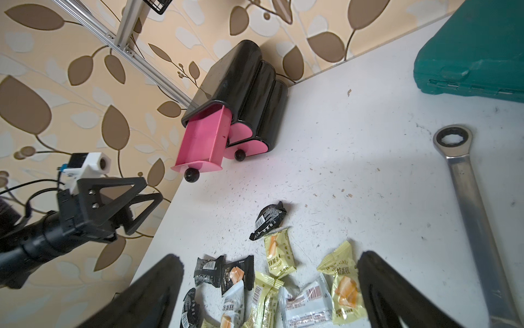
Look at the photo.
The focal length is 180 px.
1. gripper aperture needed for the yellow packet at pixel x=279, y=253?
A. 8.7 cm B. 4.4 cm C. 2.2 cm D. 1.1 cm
B. 4.4 cm
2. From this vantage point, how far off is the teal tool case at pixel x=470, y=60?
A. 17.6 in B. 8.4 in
B. 8.4 in
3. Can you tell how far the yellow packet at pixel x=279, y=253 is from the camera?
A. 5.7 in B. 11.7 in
B. 11.7 in
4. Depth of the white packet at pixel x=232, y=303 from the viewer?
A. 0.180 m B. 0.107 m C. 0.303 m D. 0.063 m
C. 0.303 m
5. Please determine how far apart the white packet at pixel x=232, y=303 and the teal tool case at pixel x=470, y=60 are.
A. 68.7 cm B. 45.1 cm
B. 45.1 cm
